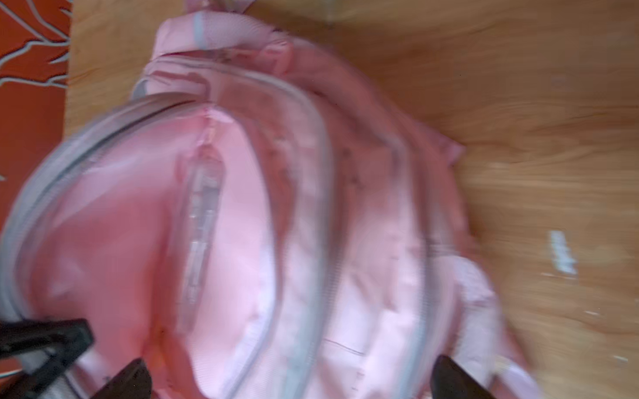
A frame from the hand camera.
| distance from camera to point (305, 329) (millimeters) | 160 |
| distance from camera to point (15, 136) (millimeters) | 486 |
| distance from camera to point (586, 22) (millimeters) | 223 |
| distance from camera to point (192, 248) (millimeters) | 194 |
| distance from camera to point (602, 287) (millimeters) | 211 |
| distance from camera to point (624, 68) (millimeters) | 214 |
